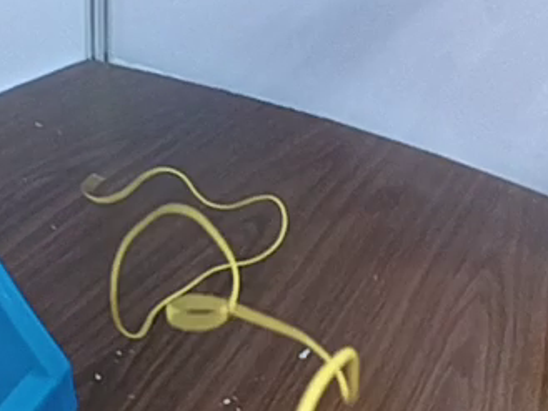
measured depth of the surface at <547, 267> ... 453 millimeters
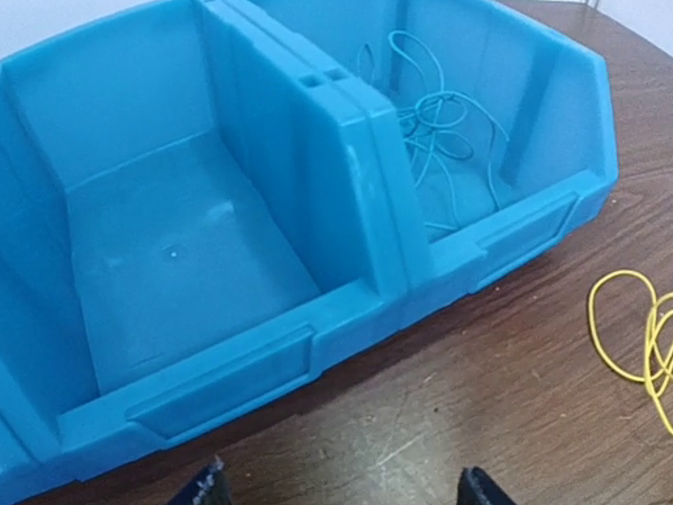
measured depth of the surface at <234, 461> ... 174 millimeters
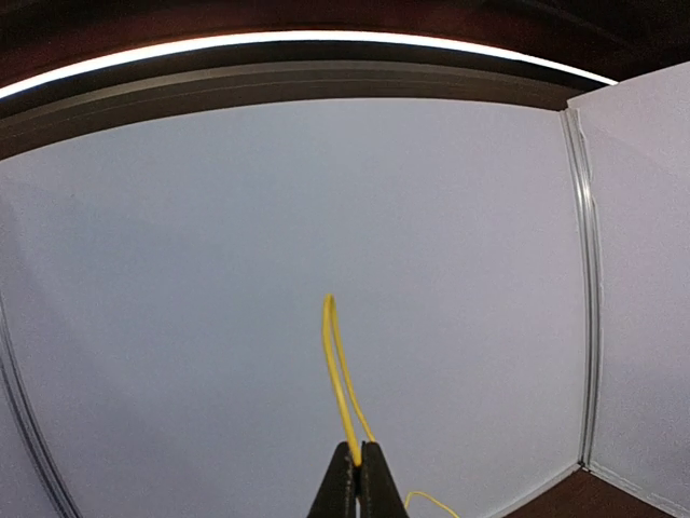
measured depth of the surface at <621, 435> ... 690 millimeters
